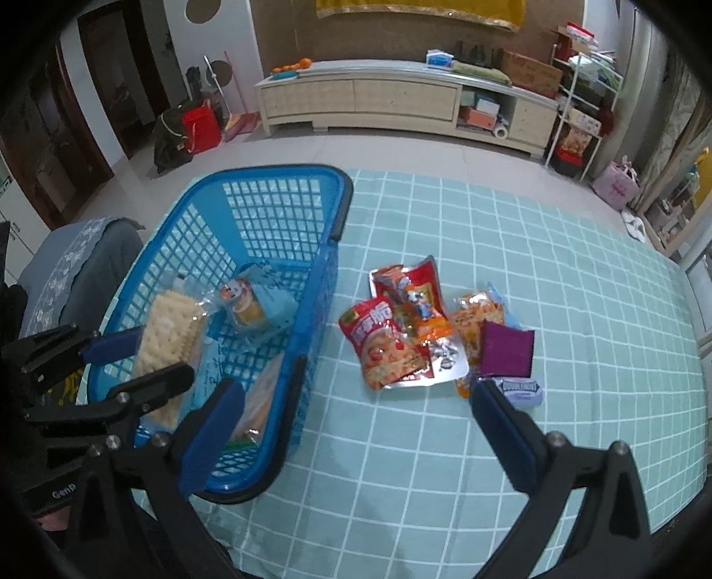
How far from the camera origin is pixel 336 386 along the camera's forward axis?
0.780 feet

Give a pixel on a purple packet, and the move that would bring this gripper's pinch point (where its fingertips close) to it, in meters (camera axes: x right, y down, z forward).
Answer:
[507, 348], offset (0.139, 0.007, 0.095)

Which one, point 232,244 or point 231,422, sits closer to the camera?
point 231,422

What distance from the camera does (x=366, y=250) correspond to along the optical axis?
1.032 ft

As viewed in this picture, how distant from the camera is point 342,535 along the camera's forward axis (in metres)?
0.17

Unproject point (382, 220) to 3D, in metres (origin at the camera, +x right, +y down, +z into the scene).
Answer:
(0.033, -0.103, 0.339)

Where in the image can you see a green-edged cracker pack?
(258, 405)

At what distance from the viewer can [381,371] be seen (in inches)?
9.07

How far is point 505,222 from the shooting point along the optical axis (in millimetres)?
334

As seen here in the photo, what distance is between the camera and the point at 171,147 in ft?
3.82

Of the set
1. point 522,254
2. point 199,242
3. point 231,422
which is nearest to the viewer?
point 231,422

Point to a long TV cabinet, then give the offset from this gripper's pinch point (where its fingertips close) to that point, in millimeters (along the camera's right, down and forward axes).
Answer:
(401, 103), offset (216, -1021, 957)

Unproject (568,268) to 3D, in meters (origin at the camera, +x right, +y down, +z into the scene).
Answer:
(0.290, -0.045, 0.292)

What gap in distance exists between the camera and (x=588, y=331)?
9.66 inches

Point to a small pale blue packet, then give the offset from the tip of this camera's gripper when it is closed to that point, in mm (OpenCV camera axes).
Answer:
(521, 388), offset (148, 42, 79)

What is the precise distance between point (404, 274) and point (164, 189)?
155.9cm

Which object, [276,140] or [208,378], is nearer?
[208,378]

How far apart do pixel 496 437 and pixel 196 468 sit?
0.10 metres

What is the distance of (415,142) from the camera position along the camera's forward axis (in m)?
1.19

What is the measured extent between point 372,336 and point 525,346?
15.1 cm

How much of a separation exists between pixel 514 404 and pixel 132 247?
0.80 metres
